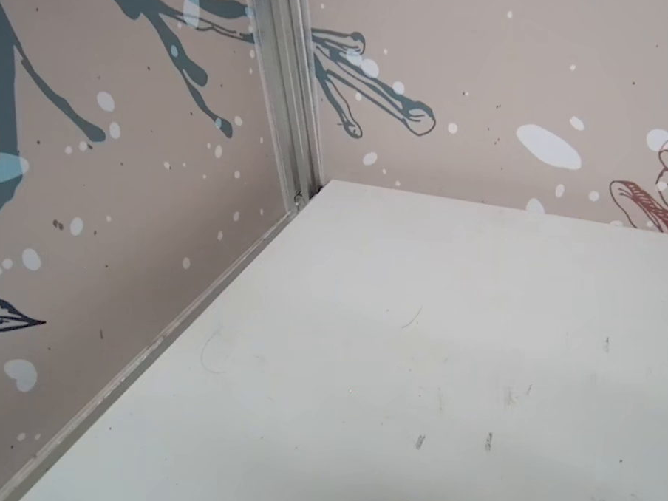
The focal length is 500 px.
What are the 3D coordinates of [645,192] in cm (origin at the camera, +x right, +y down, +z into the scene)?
(28.7, -4.9, 44.8)

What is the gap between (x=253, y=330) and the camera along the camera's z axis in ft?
1.264

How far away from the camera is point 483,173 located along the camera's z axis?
0.513m

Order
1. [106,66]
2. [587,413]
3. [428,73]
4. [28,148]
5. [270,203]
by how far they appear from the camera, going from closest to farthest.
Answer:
[587,413] → [28,148] → [106,66] → [428,73] → [270,203]

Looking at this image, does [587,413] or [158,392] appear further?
[158,392]

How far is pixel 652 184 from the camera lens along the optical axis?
1.456ft

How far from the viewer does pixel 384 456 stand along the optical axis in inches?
11.25

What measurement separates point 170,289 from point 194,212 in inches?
2.81

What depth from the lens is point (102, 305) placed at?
407 millimetres

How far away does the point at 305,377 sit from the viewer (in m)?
0.341

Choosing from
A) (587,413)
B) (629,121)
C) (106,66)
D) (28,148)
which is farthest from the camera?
(629,121)

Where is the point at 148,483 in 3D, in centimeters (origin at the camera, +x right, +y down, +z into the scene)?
(-10.8, 12.8, 29.1)

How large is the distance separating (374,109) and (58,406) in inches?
15.37

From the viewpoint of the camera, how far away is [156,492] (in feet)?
0.939

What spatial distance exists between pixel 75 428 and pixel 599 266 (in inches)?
17.20

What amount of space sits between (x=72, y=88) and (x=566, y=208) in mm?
437

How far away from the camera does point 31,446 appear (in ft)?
1.219

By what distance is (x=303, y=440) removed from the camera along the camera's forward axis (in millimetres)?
301

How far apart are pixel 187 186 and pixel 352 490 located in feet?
0.988

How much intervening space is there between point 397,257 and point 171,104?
0.228 m

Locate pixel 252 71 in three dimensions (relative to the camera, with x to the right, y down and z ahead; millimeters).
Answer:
(-81, -169, 518)

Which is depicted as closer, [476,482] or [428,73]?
[476,482]

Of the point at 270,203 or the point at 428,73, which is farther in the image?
the point at 270,203
